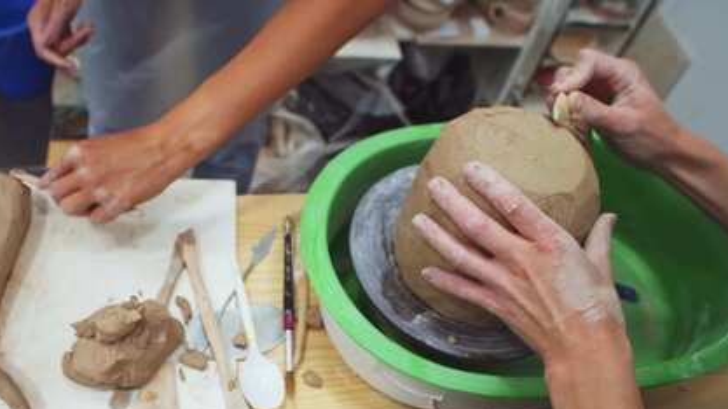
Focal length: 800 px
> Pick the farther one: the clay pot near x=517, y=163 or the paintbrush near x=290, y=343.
the paintbrush
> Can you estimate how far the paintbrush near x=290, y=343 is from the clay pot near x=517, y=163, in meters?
0.218 m
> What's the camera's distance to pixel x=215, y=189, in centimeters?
73.5 cm
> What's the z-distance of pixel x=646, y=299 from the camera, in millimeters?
701 mm
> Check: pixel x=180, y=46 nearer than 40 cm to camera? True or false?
false
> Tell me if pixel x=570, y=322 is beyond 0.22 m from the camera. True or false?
true
